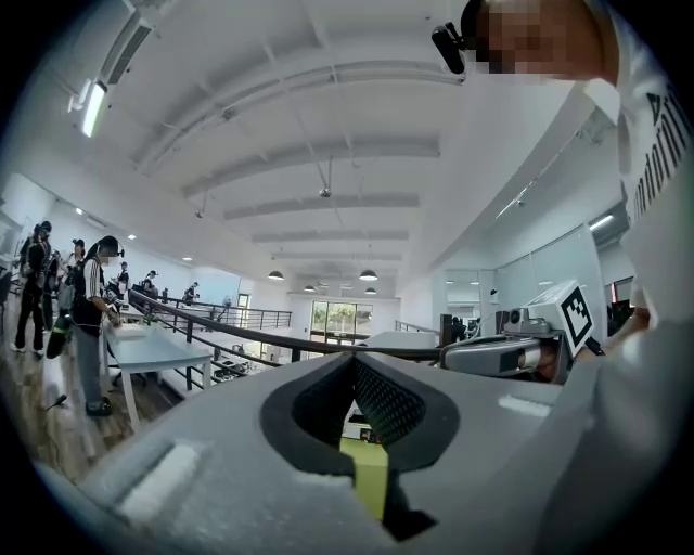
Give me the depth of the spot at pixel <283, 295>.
773.4 cm

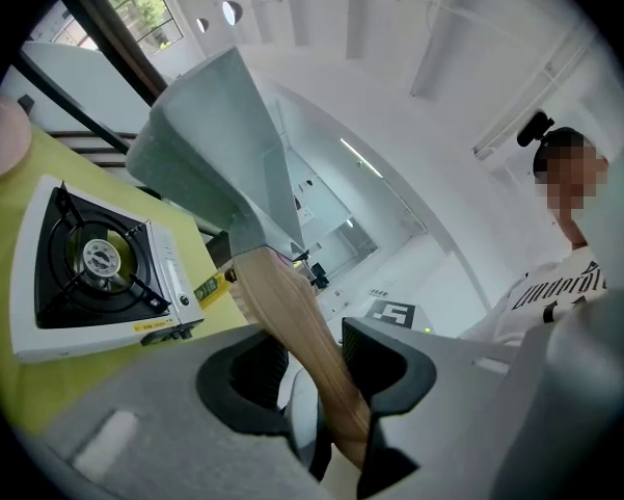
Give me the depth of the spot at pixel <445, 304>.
108.7 cm

